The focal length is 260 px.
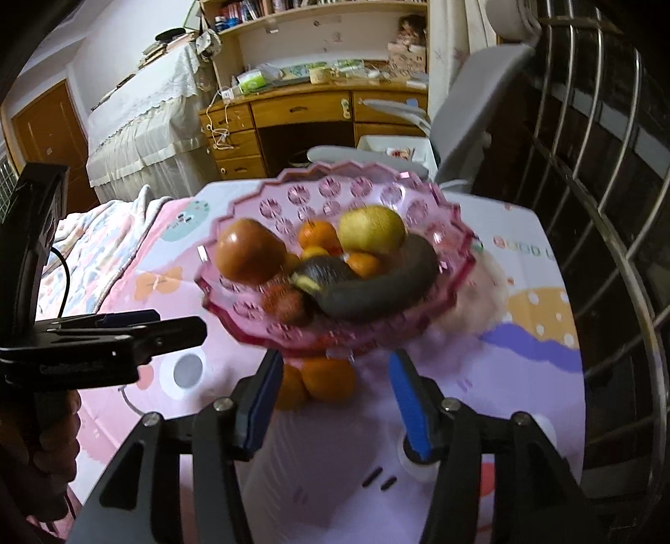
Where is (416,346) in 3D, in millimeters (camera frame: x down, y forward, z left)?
(55, 230, -75)

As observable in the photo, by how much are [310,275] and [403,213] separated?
15.5cm

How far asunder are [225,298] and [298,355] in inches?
3.85

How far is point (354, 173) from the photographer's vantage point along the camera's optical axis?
32.0 centimetres

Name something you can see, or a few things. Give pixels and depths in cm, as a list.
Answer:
- pink plastic fruit bowl (335, 193): 32.8 cm
- wooden desk (301, 113): 95.4 cm
- blackened banana (377, 289): 18.5 cm
- pear (370, 229): 23.6 cm
- apple (248, 257): 21.4 cm

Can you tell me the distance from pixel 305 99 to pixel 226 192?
782 millimetres

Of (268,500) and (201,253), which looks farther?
(201,253)

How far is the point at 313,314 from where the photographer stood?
0.652ft

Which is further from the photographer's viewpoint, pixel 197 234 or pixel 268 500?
pixel 197 234

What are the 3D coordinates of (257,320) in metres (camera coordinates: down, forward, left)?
(0.028, 0.208, 0.066)

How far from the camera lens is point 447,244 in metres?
0.233

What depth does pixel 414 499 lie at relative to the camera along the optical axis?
0.476 ft

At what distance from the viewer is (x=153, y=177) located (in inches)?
49.37

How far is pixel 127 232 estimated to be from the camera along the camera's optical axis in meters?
0.662

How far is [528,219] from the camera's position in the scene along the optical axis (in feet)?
1.076

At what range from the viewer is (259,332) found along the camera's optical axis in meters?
0.184

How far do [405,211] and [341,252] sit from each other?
0.092 m

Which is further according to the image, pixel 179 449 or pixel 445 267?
pixel 445 267
